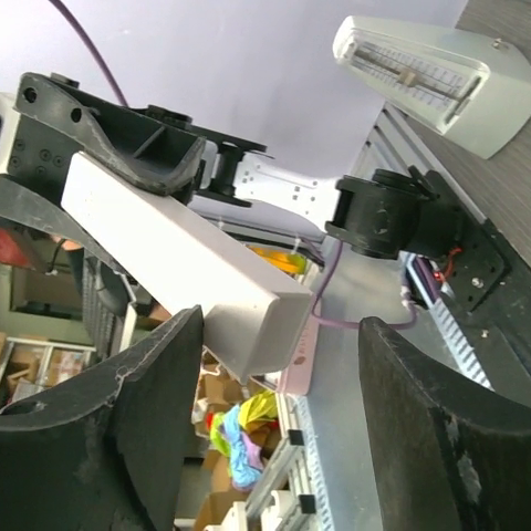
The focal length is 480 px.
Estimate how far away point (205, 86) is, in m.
0.711
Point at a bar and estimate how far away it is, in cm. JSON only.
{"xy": [183, 260], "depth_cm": 16.0}
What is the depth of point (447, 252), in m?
0.533
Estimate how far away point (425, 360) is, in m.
0.101
